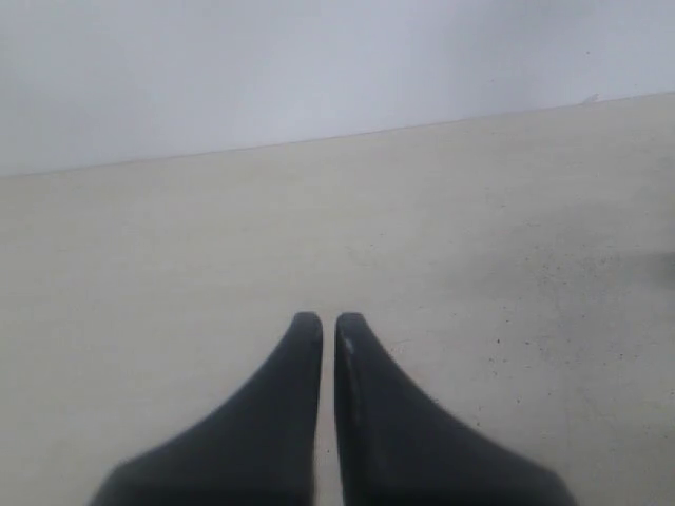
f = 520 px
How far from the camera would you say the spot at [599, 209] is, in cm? Seen from the camera, the spot at [599, 209] lies at a depth of 41.0cm.
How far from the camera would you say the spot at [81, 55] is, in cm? Seen from the camera, the spot at [81, 55] lies at a depth of 52.2cm.
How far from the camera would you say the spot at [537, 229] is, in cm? Seen from the camera, the spot at [537, 229] lies at a depth of 40.1cm.
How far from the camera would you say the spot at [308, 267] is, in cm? Seen from the camera, the spot at [308, 267] lies at a depth of 40.1cm.
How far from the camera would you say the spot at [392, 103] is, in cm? Seen from the camera, the spot at [392, 103] lies at a depth of 55.0cm.
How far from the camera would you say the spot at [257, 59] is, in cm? Seen from the camera, the spot at [257, 59] lies at a depth of 52.3cm.
